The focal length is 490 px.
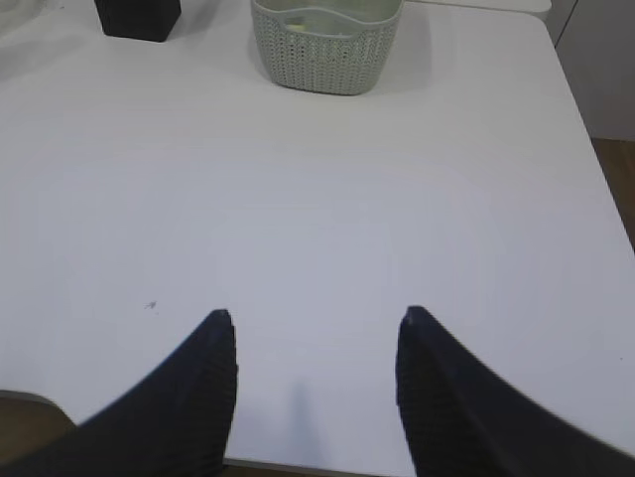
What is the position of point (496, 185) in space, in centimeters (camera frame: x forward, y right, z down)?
(46.0, 16.6, -3.2)

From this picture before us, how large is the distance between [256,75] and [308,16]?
8.9 cm

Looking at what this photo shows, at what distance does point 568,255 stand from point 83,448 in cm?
42.2

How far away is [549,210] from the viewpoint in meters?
0.443

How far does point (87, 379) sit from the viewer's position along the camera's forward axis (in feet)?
1.071

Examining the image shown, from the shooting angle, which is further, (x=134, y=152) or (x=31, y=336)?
(x=134, y=152)

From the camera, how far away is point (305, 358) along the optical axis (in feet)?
1.127

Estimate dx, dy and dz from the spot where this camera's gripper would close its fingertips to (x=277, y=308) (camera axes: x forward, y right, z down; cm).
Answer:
(24.5, -3.1, 4.1)

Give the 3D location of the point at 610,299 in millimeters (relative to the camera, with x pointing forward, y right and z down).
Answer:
(387, 229, 63)

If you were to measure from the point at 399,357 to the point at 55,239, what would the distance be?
361 millimetres

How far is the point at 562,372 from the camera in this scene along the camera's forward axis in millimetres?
348

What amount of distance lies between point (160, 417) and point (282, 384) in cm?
27.1

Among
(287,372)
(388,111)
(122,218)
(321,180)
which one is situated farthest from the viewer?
(388,111)

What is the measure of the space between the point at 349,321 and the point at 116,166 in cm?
25.6

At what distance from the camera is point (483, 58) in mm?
590

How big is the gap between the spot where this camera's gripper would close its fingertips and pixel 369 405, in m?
0.230

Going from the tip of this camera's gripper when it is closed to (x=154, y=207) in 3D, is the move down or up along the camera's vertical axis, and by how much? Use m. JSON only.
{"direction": "up", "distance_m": 0.036}

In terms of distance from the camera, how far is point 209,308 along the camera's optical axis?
1.192ft

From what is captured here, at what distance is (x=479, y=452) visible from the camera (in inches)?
2.62

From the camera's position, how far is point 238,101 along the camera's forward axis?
515 millimetres

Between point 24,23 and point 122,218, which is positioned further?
point 24,23

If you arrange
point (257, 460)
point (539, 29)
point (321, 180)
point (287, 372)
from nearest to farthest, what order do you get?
point (257, 460)
point (287, 372)
point (321, 180)
point (539, 29)

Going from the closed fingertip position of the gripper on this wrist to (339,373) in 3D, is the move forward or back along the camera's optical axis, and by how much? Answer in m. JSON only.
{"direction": "forward", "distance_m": 0.217}

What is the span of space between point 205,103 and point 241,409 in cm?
31.8

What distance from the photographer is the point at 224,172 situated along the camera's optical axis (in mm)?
450

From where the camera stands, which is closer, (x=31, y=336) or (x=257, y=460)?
(x=257, y=460)

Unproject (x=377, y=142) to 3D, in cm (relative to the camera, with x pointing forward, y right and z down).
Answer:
(48.9, 5.8, -7.7)
